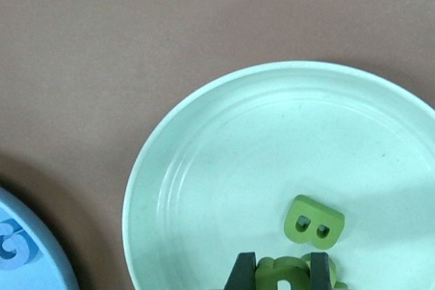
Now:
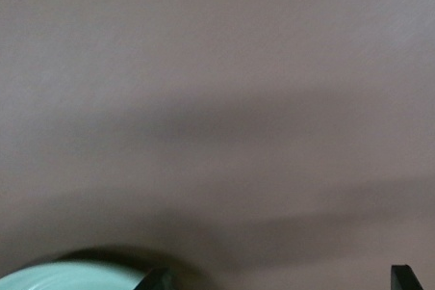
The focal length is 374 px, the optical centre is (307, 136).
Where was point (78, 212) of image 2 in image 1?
[249, 39]
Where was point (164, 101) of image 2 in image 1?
out of view
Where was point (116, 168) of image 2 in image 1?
out of view
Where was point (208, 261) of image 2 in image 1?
[422, 84]
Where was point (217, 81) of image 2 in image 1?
out of view
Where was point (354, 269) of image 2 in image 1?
out of view
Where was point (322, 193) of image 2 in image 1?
out of view
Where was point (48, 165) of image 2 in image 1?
out of view
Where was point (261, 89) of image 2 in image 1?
out of view
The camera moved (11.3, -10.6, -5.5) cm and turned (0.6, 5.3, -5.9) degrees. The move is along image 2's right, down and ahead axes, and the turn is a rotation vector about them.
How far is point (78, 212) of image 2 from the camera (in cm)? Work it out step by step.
Same point in image 1: (249, 39)
Lens distortion: small
Without the rotation = (249, 39) rotated by (-0.6, -5.3, 5.9) degrees = (224, 34)
Parallax in y = 34 − 212 = -178 px
Pixels from centre = 34 − 136 = -102 px
Depth = (focal length × move down − pixels from centre × move ahead) ÷ parallax = (374 × (-10.6) − (-102) × (-5.5)) ÷ (-178) = (-3964.4 − 561) ÷ (-178) = -4525.4 ÷ (-178) = 25.4 cm
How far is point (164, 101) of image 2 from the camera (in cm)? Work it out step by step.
Same point in image 1: out of view, so can't triangulate
Estimated depth ≈ 23.5 cm
